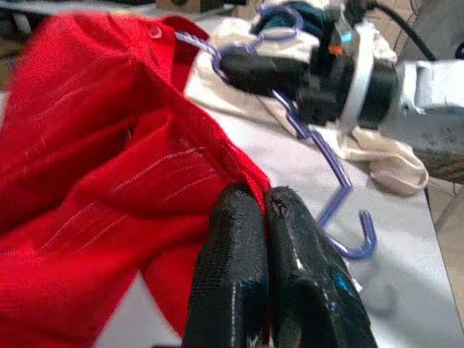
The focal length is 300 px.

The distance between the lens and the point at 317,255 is 6 centimetres.
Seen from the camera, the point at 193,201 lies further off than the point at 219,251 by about 5 centimetres.
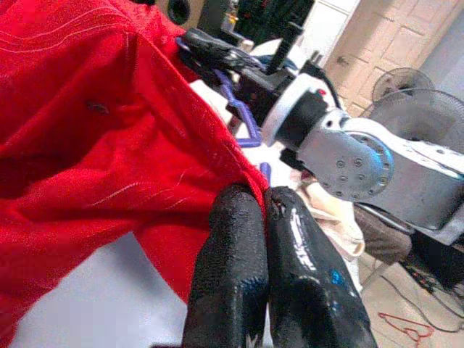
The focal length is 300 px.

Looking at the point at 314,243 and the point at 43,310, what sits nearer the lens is the point at 314,243.
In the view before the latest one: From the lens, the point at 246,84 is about 23 centimetres away.
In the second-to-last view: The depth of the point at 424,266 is 29 centimetres.
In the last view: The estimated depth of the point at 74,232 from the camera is 14 centimetres.
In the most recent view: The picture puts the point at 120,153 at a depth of 14 centimetres.
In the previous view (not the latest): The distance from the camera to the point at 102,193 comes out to 13 centimetres.
